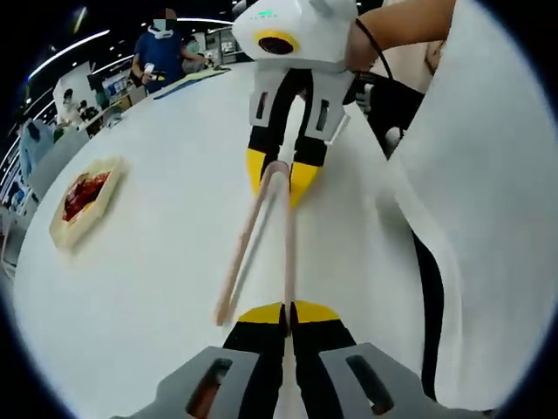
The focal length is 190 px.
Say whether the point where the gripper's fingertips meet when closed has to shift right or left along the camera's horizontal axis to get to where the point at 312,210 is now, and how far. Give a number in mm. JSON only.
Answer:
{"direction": "right", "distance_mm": 31}

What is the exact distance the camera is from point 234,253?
0.485 ft

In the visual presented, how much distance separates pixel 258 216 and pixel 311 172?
0.07 m

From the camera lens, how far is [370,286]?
0.439 feet

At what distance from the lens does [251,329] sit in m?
0.07

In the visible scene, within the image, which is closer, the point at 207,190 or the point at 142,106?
the point at 207,190

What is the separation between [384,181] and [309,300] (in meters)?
0.18

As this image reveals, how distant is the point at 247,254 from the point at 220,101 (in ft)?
1.50

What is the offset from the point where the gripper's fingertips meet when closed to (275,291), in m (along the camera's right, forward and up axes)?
(-0.003, 0.008, -0.007)

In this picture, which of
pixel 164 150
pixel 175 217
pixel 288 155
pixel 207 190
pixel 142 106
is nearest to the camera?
pixel 175 217

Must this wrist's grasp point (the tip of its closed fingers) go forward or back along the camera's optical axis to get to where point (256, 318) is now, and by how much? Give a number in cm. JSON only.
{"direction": "back", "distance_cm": 4.1}

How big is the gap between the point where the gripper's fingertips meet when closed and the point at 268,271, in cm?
2.2

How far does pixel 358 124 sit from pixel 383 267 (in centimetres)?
30.8

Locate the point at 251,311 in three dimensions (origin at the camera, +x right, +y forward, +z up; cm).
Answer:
(-1.7, 9.0, -5.2)

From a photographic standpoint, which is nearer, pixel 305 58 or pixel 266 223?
pixel 305 58

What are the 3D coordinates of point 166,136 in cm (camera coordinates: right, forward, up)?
(-24.2, 30.0, 16.3)

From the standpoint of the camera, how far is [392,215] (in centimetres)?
18.1

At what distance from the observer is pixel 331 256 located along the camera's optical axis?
0.15 m

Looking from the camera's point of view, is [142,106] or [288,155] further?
[142,106]

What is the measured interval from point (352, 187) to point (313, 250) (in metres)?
0.10

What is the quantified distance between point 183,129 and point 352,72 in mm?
338

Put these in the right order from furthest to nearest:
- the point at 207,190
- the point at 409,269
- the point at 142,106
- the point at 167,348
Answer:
the point at 142,106, the point at 207,190, the point at 409,269, the point at 167,348

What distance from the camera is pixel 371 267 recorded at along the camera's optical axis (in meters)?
0.14

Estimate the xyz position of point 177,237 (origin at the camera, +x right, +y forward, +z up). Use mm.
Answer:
(-104, 159, -21)

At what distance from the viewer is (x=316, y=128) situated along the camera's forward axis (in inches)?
5.35

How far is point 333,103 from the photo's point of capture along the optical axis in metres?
0.12

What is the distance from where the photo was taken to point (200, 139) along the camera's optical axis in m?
0.28
